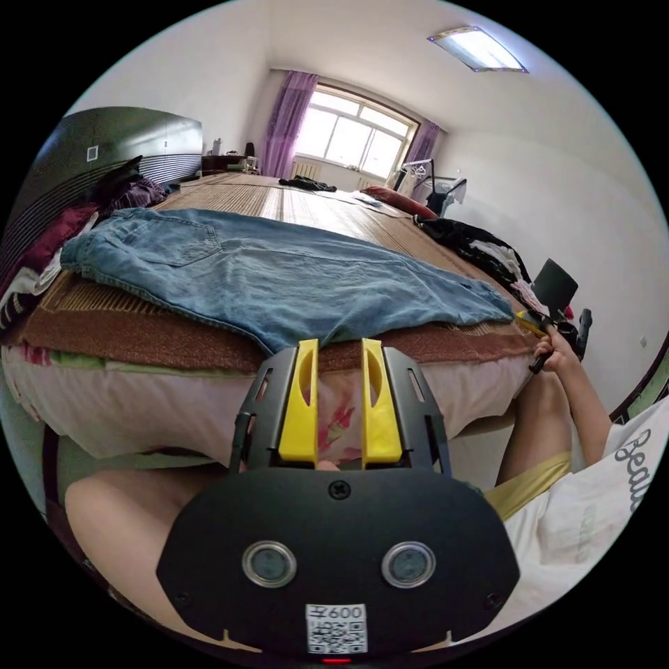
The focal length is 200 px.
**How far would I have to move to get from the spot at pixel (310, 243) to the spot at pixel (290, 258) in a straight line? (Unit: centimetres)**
11.4 centimetres

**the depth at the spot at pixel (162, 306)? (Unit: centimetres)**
23.9 centimetres

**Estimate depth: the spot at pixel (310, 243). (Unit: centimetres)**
50.4 centimetres

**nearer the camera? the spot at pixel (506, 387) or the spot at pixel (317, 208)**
the spot at pixel (506, 387)

